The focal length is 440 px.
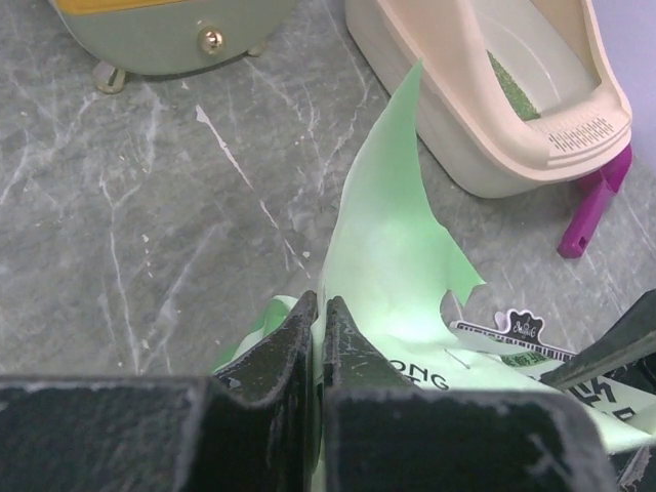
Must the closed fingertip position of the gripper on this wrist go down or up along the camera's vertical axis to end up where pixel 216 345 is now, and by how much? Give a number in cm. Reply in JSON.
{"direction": "down", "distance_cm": 5.5}

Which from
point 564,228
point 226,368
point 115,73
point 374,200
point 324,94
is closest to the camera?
point 226,368

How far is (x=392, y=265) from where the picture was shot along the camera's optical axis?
0.18m

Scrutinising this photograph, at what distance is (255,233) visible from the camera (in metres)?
0.38

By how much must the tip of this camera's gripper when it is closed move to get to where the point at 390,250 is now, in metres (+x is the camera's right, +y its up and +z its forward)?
(0.026, 0.017, 0.030)

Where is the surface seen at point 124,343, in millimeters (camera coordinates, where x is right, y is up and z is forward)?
(-139, -67, 307)

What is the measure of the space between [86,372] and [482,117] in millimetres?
385

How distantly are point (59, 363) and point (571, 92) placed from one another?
624 millimetres

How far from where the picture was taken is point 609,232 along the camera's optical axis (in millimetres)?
555

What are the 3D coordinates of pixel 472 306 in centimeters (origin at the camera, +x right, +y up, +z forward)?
(14.0, -5.9, 42.4)

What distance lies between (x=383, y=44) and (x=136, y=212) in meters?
0.31

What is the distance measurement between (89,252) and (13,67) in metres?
0.18

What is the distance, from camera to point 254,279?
36.0 cm

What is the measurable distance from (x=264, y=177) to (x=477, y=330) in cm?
24.4

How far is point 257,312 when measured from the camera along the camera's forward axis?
0.35m

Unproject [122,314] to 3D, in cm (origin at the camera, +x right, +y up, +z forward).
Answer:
(-14.4, -4.8, 31.5)

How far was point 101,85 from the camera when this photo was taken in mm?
380

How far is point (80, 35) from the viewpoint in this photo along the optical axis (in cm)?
31.3

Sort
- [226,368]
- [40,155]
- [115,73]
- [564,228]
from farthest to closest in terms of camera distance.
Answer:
[564,228], [115,73], [40,155], [226,368]

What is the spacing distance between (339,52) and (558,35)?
289mm

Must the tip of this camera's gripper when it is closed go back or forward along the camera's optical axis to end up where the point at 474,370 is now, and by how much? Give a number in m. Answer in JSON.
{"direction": "forward", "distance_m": 0.019}

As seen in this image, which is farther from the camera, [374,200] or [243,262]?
[243,262]

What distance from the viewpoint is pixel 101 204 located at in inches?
13.56

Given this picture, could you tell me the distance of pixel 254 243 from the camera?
1.230 feet

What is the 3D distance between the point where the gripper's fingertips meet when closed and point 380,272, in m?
0.04

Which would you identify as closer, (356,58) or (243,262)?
(243,262)

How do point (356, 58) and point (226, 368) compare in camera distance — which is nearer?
point (226, 368)
